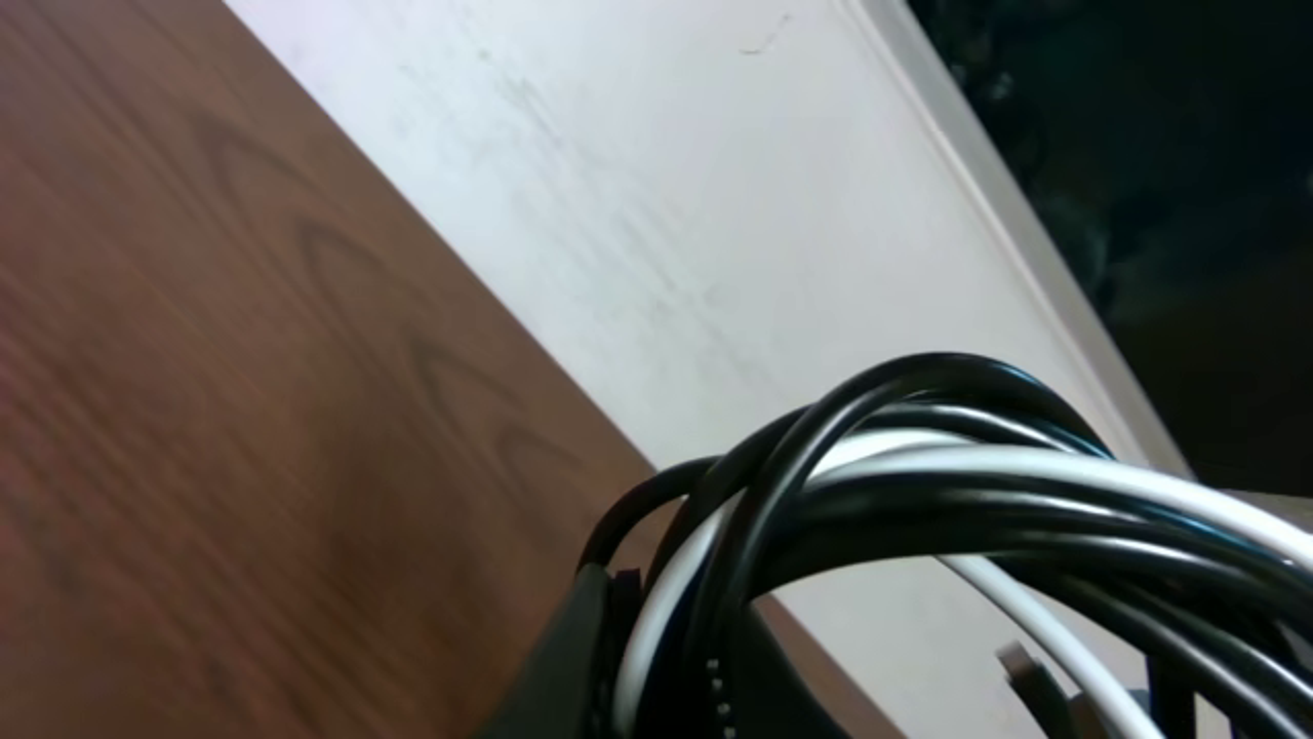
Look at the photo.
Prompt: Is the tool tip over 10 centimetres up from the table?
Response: yes

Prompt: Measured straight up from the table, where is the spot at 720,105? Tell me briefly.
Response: It's 25.4 centimetres up.

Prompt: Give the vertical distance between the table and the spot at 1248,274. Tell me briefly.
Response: It's 47.7 centimetres up.

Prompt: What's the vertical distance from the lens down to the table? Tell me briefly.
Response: The camera is at 39.1 centimetres.

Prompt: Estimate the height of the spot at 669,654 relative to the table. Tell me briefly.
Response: Its height is 33.5 centimetres.

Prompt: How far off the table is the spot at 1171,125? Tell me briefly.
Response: Its height is 47.6 centimetres.

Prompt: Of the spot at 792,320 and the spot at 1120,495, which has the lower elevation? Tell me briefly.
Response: It's the spot at 792,320.

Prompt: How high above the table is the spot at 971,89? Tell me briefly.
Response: It's 38.2 centimetres up.

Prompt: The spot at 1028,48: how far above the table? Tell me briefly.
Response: It's 42.4 centimetres up.

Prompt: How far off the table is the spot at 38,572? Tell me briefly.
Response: Its height is 0.0 centimetres.

